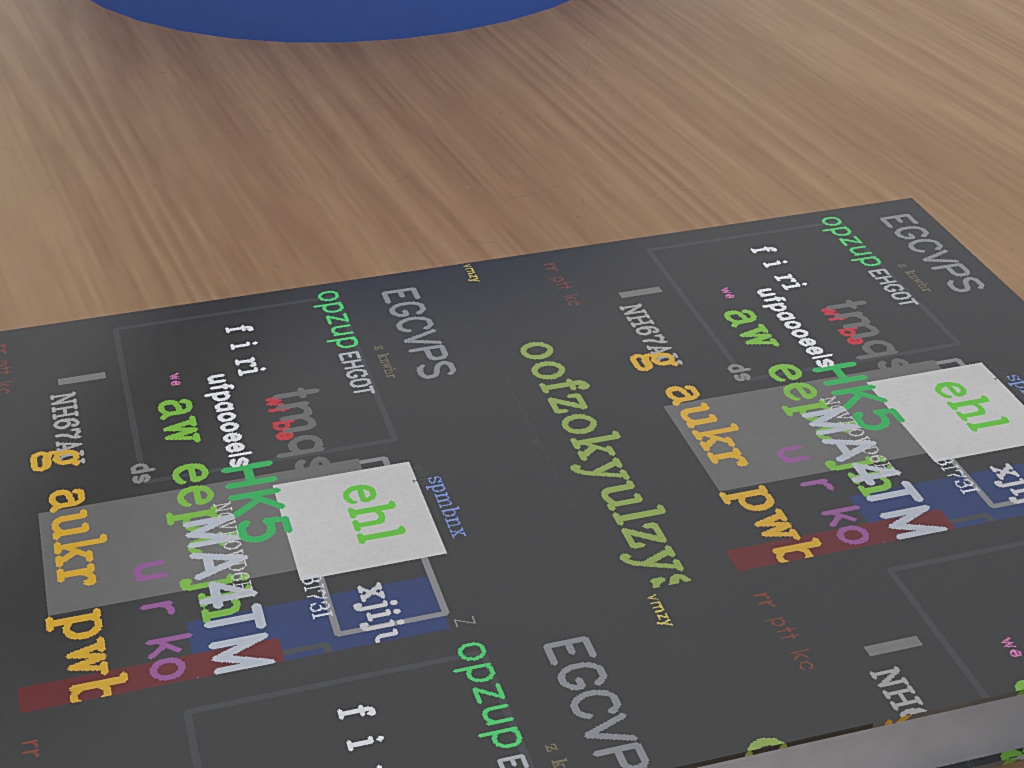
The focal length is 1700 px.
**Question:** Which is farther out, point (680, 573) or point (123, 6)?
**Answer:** Point (123, 6)

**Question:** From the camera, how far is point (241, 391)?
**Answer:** 313 millimeters

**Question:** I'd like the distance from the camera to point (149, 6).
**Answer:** 506 millimeters

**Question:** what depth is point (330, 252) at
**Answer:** 388 millimeters

